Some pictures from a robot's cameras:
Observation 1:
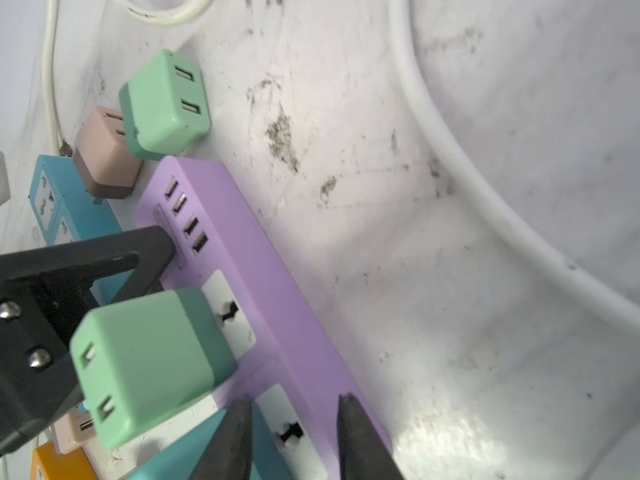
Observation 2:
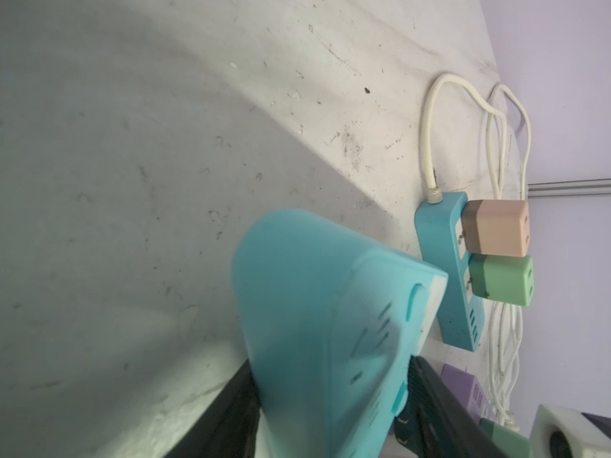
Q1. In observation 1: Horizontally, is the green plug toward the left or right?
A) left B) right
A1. A)

